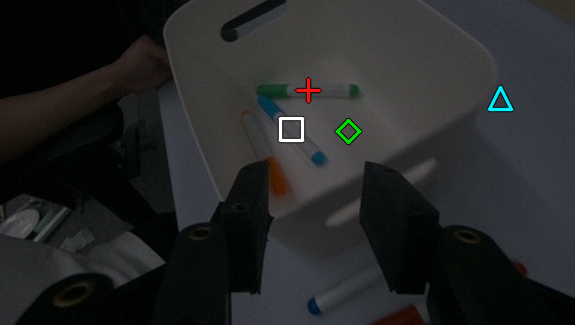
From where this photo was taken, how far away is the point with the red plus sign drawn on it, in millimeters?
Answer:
Approximately 370 mm.
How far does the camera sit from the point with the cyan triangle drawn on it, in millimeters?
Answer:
Approximately 313 mm.
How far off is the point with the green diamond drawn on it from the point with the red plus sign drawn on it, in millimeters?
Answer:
78 mm or so.
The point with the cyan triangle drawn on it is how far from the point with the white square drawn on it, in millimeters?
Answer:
Approximately 227 mm.
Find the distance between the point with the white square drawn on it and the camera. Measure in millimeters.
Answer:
Looks like 340 mm.
